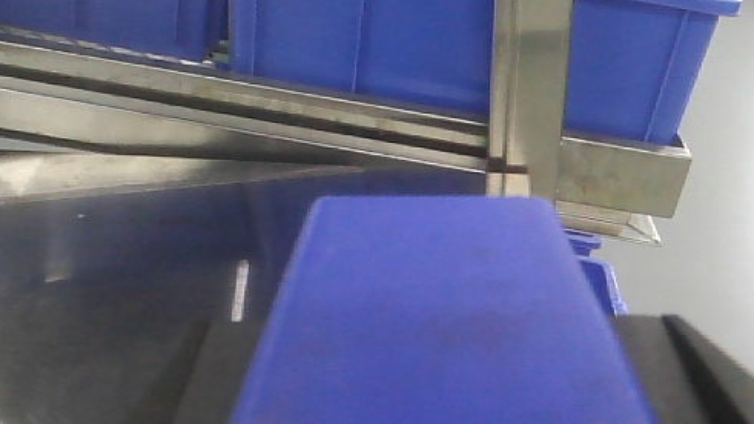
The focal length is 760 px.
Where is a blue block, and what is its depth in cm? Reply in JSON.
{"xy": [441, 401], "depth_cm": 7.3}
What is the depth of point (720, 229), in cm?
193.2
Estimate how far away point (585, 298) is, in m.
0.090
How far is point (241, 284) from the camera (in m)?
0.510
